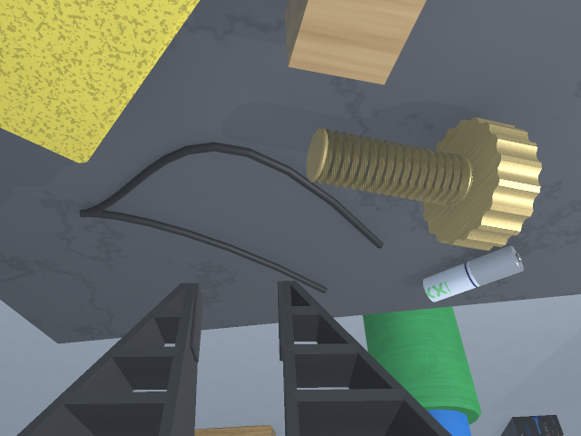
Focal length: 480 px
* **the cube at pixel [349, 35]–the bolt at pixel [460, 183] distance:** 0.073 m
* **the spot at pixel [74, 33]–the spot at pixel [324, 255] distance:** 0.175 m
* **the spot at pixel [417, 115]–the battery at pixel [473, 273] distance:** 0.112 m
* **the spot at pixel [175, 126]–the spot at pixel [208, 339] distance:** 1.832 m
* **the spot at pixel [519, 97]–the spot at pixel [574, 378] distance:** 2.614 m
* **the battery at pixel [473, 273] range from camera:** 0.264 m
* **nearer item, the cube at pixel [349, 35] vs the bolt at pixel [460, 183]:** the cube
